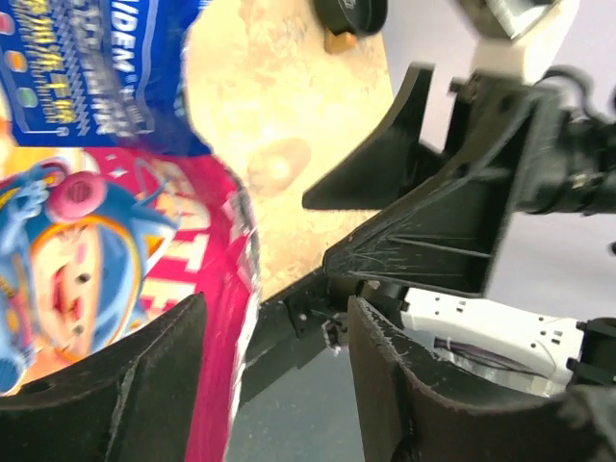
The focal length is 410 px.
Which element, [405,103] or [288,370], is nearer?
[405,103]

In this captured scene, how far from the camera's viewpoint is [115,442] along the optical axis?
0.243 feet

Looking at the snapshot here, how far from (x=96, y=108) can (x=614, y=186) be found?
281 millimetres

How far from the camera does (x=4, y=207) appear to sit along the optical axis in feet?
0.797

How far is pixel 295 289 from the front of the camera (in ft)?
2.002

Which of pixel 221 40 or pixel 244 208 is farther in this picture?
pixel 221 40

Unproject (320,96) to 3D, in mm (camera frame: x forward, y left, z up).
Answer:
(640, -20, 207)

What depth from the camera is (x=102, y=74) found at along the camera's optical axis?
0.635 ft

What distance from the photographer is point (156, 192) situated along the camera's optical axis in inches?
8.91

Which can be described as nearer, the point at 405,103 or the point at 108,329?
the point at 108,329

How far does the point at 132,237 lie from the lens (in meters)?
0.230

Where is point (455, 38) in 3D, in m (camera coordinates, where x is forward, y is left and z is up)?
(0.681, -0.242, 0.314)

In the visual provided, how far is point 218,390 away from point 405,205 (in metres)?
0.120

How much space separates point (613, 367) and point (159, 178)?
0.471m

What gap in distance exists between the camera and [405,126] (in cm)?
27.7

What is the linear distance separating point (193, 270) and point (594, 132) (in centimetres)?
23.3

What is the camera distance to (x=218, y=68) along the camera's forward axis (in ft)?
1.688

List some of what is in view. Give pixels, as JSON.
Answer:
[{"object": "dark bowl", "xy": [351, 12]}]
